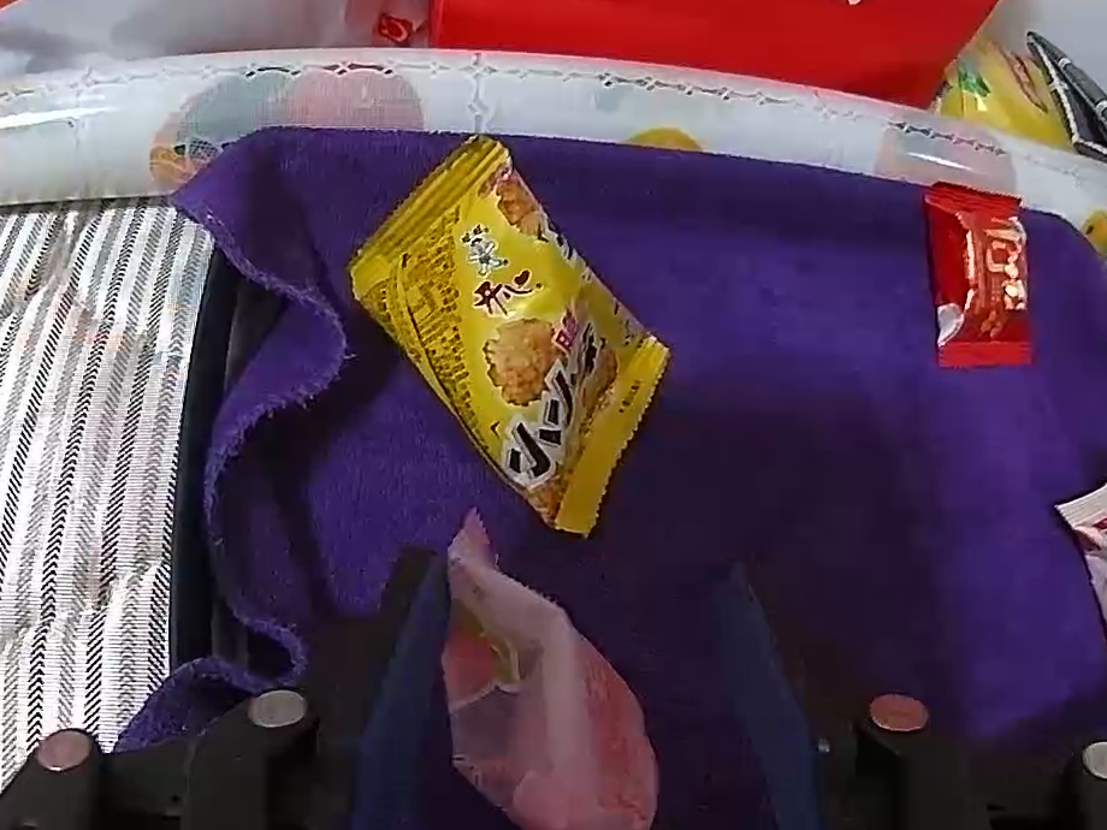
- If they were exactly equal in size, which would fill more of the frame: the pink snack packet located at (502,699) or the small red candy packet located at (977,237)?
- The pink snack packet
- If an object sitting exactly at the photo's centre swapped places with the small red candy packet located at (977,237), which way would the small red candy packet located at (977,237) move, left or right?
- Left
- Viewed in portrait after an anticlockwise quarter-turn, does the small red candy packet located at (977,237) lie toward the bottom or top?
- Top
